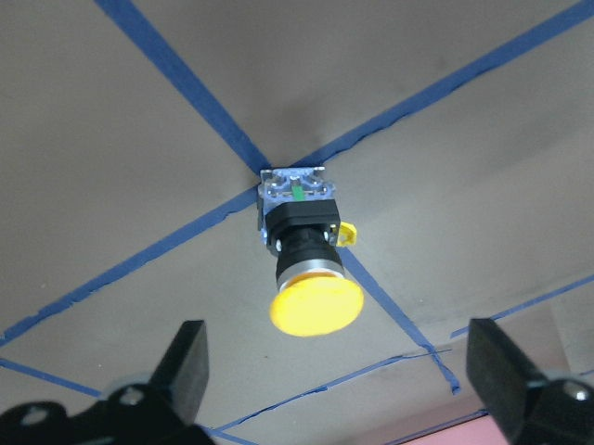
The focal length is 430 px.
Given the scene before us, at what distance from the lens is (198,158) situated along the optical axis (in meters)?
0.205

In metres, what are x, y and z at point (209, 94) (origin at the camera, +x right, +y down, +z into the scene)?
(-0.040, -0.053, 0.181)

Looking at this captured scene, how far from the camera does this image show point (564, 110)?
21.5 centimetres

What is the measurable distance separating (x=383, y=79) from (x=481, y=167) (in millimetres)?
84

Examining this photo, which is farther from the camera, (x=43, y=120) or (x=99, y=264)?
(x=99, y=264)

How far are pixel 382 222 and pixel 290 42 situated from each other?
4.87 inches

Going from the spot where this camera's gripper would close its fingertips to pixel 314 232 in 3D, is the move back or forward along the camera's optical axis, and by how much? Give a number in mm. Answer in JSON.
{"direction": "forward", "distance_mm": 19}

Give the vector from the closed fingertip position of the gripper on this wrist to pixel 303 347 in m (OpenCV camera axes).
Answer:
(-0.012, 0.065, 0.195)

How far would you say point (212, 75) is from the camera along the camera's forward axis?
0.576 feet

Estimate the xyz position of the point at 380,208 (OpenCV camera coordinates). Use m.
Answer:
(0.044, -0.007, 0.248)

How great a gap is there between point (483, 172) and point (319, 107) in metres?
0.105

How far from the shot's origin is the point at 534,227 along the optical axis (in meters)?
0.282

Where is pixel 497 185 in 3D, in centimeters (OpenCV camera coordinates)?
(11.0, -2.0, 24.8)

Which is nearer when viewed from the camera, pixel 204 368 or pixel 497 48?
pixel 204 368

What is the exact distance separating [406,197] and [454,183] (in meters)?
0.027

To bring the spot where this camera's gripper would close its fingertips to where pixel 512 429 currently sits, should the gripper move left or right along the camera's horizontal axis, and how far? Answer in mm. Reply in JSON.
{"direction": "right", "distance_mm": 26}

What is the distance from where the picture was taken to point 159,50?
0.165m

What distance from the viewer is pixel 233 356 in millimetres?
349

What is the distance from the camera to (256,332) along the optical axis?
0.328 m

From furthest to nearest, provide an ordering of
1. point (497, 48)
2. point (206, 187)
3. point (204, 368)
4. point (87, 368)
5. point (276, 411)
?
1. point (276, 411)
2. point (87, 368)
3. point (206, 187)
4. point (497, 48)
5. point (204, 368)

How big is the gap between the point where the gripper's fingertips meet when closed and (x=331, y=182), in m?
0.090

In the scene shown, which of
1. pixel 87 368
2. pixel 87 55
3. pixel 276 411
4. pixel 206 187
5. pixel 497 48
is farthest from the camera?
pixel 276 411

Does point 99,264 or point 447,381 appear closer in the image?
point 99,264

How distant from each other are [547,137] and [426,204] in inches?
2.76

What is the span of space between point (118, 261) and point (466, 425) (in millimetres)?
504

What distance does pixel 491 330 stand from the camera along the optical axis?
5.11 inches

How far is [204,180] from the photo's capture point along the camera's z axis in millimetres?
214
